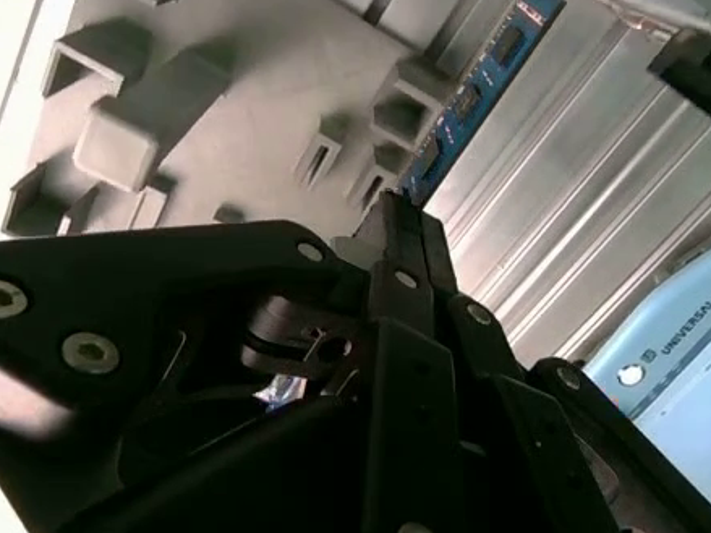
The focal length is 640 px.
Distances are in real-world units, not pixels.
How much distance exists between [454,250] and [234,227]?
323mm

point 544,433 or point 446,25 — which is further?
point 446,25

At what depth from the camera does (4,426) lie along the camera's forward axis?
7.2cm

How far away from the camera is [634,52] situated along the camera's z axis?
0.360 meters

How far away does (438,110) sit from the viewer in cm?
33.8

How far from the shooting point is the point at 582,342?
17.96 inches

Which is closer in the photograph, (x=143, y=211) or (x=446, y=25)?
(x=446, y=25)

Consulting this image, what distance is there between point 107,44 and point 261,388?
297 mm

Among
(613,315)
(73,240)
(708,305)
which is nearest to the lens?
(73,240)

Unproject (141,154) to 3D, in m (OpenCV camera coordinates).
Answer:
(-0.082, -0.043, 0.247)

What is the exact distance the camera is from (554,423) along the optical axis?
99mm

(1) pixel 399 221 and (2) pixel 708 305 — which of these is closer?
(1) pixel 399 221

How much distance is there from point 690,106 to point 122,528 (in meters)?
0.399

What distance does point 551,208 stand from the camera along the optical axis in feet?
1.338

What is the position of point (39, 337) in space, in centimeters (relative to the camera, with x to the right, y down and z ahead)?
(-3.6, 0.8, 7.3)

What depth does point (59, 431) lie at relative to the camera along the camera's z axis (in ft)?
0.231

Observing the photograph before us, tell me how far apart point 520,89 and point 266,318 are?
0.305 metres

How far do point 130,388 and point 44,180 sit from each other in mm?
378

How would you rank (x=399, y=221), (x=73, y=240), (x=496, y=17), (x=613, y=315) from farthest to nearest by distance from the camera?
(x=613, y=315) > (x=496, y=17) > (x=399, y=221) > (x=73, y=240)

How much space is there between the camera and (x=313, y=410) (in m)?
0.088

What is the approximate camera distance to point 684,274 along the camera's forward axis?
1.263 ft

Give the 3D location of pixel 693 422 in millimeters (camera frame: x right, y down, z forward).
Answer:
(240, 110, 449)

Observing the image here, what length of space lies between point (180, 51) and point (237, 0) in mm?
43
